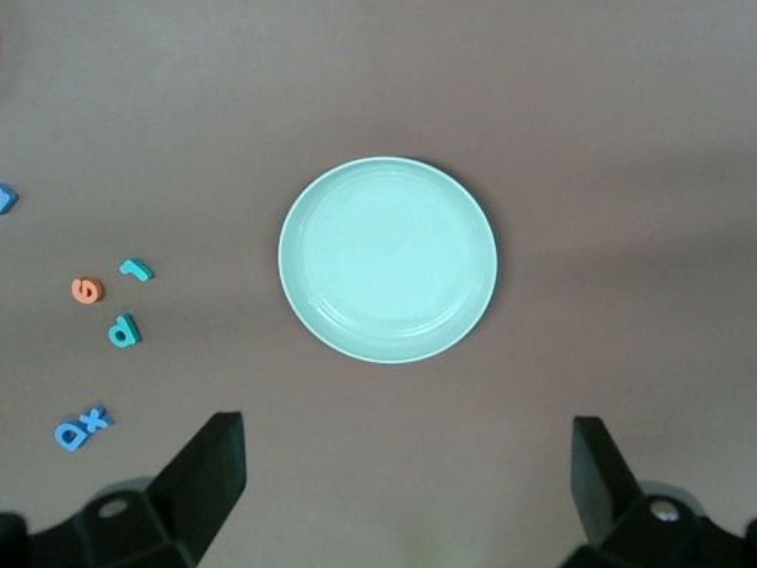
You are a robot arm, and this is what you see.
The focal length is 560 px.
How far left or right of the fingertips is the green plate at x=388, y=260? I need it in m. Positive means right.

-0.044

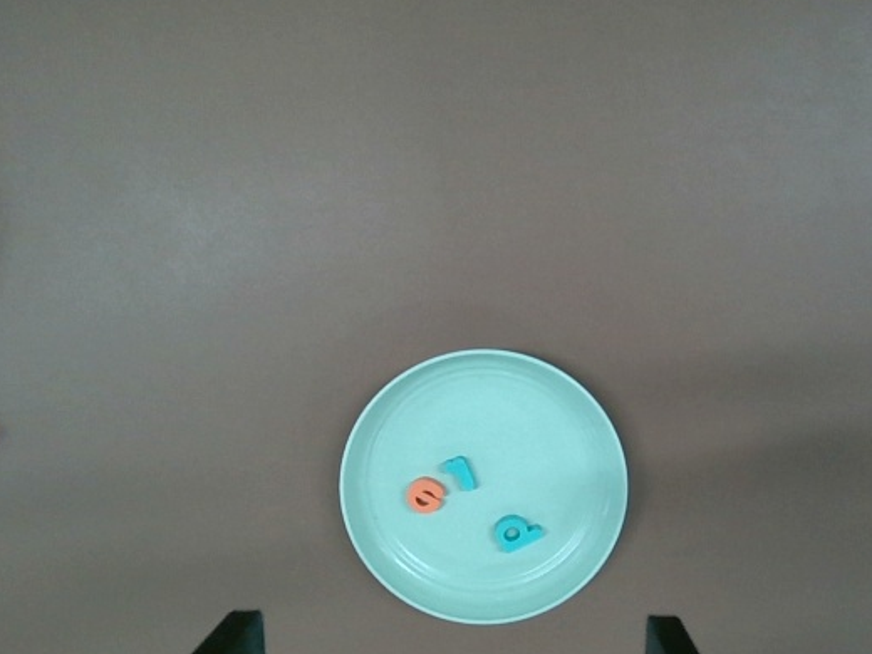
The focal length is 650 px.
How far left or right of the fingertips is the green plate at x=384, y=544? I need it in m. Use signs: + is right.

-0.073

